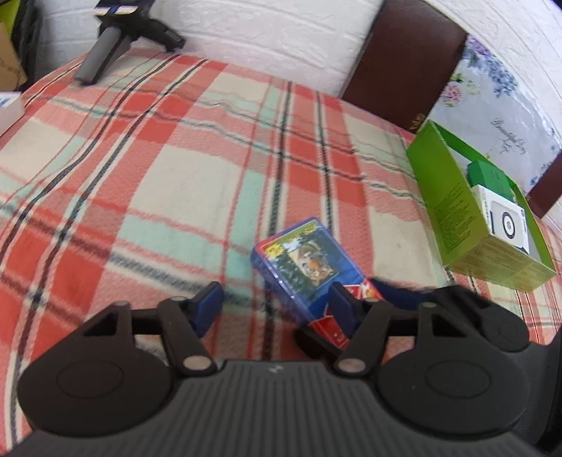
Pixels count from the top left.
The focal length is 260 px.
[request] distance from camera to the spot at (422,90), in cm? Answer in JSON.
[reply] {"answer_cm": 36.6}
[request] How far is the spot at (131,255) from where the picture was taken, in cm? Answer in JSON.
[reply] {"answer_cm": 14.3}
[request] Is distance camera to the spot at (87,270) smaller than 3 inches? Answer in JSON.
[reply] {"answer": false}
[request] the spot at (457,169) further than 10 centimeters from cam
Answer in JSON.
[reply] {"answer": true}
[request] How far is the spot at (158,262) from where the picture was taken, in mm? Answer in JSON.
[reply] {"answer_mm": 148}
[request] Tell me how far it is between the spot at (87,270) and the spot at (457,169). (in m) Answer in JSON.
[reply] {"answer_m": 0.341}
